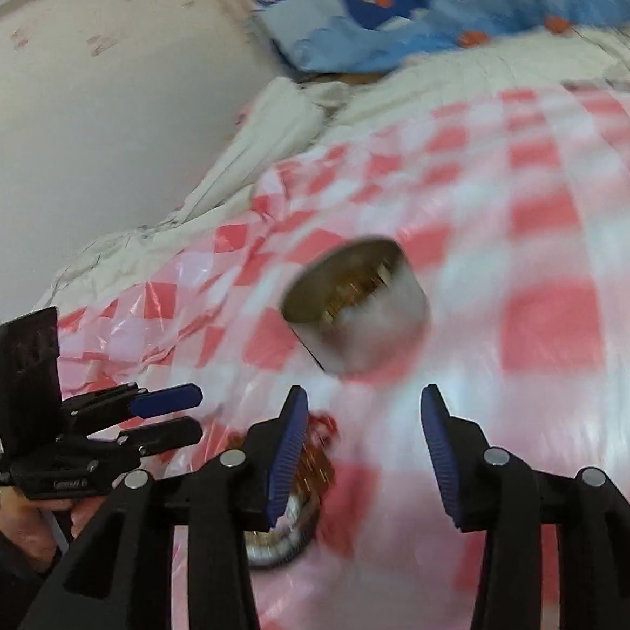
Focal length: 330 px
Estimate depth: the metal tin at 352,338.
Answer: About 20.3 cm from the camera.
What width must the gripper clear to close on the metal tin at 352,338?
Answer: The metal tin at 352,338: about 8.5 cm.
